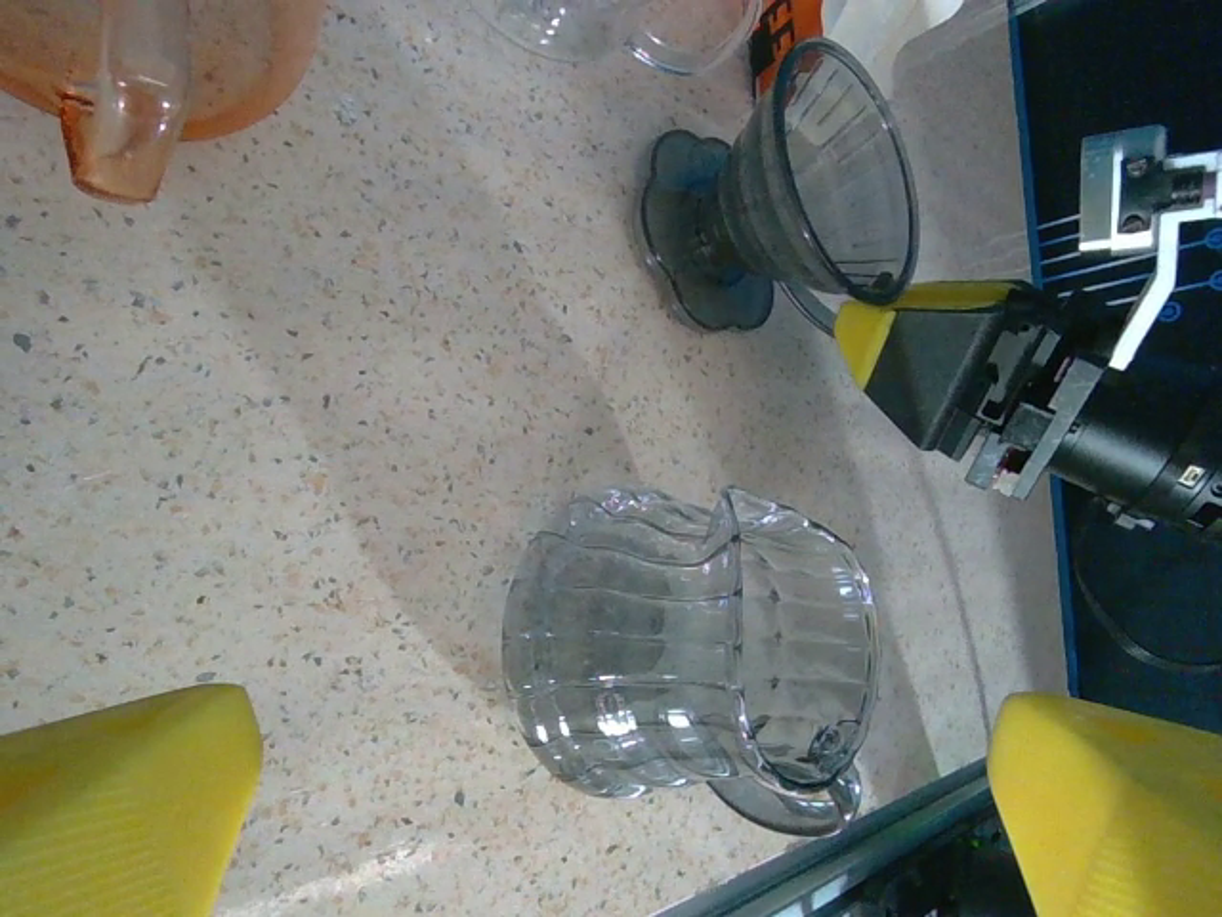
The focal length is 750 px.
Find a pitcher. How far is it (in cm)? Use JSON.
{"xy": [690, 644], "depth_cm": 20.1}
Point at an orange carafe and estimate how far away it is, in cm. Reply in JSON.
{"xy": [138, 77], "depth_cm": 13.3}
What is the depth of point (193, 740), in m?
0.081
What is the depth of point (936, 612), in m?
0.479
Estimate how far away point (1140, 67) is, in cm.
68.3
